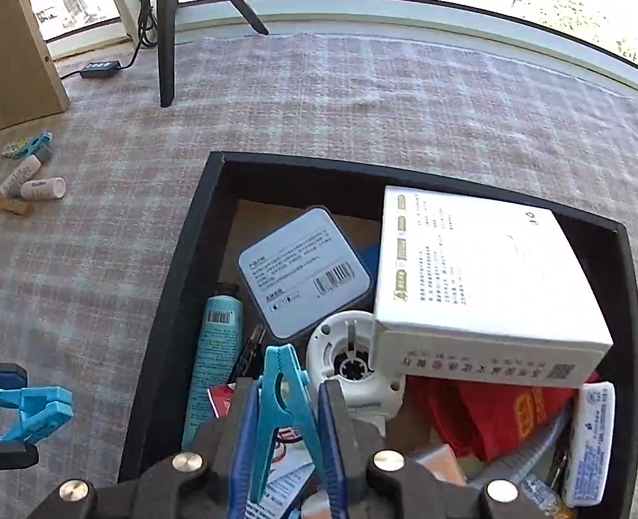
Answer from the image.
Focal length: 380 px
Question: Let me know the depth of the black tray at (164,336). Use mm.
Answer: I'd estimate 201 millimeters.

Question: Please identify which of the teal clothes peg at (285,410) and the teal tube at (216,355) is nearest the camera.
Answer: The teal clothes peg is nearer.

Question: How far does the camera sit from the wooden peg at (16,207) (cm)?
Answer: The wooden peg at (16,207) sits about 29.7 centimeters away.

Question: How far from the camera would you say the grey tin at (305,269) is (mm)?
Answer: Its depth is about 225 millimeters.

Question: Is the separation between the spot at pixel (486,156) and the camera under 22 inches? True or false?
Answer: True.

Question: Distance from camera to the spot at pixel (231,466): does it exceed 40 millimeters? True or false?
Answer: True.

